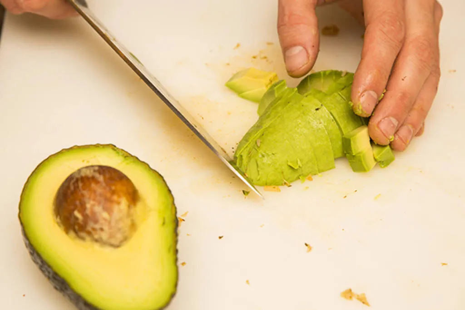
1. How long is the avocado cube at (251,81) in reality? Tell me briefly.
Around 2.9 centimetres long.
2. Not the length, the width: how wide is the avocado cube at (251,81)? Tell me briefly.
I'd estimate 1.7 centimetres.
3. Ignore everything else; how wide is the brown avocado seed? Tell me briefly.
roughly 3.5 centimetres
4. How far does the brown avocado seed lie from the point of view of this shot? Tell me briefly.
29.6 centimetres, roughly.
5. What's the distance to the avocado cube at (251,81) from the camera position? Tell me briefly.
Somewhere near 40.5 centimetres.
